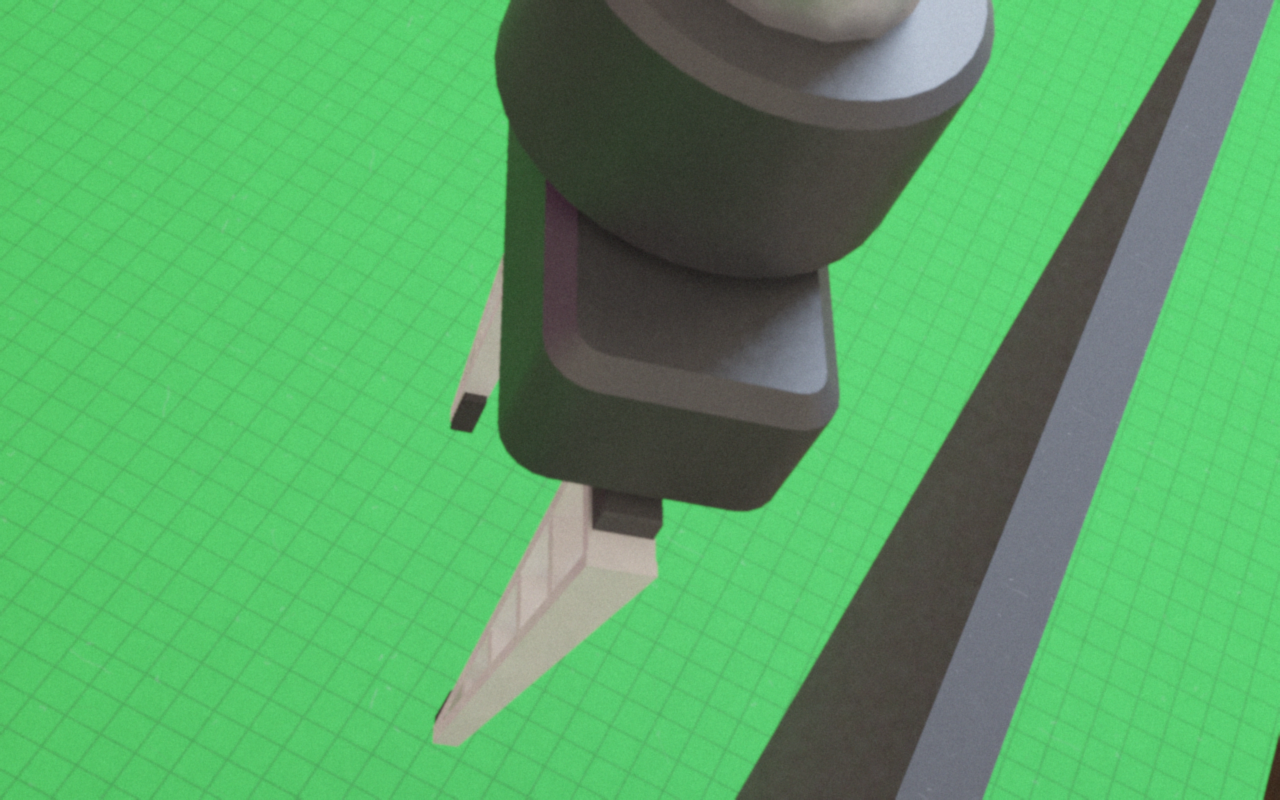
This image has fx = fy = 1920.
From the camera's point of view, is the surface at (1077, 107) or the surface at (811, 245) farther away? Between the surface at (811, 245) and the surface at (1077, 107), the more distant from the lens is the surface at (1077, 107).
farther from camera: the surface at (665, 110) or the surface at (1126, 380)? As for the surface at (665, 110) and the surface at (1126, 380), the farther away is the surface at (1126, 380).
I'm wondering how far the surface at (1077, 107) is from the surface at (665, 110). The Euclidean distance from the surface at (665, 110) to the surface at (1077, 107) measures 178.4 cm.
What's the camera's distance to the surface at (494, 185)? The camera is separated from the surface at (494, 185) by 172.9 cm.
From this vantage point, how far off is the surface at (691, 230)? The surface at (691, 230) is at a depth of 29.7 cm.
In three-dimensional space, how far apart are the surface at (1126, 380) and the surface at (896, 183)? The Euclidean distance from the surface at (1126, 380) to the surface at (896, 183) measures 30.0 cm.
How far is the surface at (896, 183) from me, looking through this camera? The camera depth at the surface at (896, 183) is 30.3 cm.
